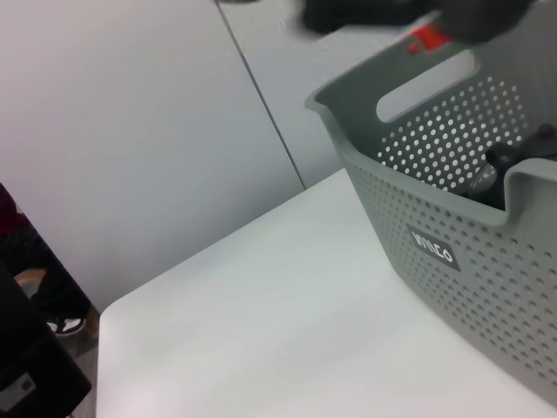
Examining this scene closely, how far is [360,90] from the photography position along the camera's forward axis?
48.4 centimetres

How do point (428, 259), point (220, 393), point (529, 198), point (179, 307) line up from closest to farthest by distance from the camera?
1. point (529, 198)
2. point (428, 259)
3. point (220, 393)
4. point (179, 307)

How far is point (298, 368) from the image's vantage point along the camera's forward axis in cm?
45.8

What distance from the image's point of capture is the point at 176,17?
2.319ft

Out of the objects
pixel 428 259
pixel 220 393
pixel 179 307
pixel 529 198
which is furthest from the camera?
pixel 179 307

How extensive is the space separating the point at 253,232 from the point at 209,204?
0.365 feet

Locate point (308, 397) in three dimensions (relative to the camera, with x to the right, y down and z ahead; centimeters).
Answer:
(2.0, 14.8, 42.5)

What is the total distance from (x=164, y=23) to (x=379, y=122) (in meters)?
0.364

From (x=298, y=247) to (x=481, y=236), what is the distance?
0.375 meters

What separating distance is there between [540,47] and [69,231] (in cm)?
65.2

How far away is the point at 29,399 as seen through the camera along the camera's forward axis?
720 mm

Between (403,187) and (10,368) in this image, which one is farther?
(10,368)

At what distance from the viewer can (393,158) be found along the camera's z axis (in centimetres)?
51.3

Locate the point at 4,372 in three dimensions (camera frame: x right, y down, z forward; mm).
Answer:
(-362, 207, 689)

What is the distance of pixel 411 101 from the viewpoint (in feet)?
2.775

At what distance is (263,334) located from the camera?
525mm

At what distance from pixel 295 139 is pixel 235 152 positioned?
0.314 feet

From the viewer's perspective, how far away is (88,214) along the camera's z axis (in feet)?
2.557

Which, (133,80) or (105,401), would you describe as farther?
(133,80)

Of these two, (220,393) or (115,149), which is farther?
(115,149)

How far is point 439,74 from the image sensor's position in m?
0.838

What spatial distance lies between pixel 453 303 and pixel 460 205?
122mm

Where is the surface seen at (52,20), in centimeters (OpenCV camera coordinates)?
(-29.1, -24.2, 67.0)
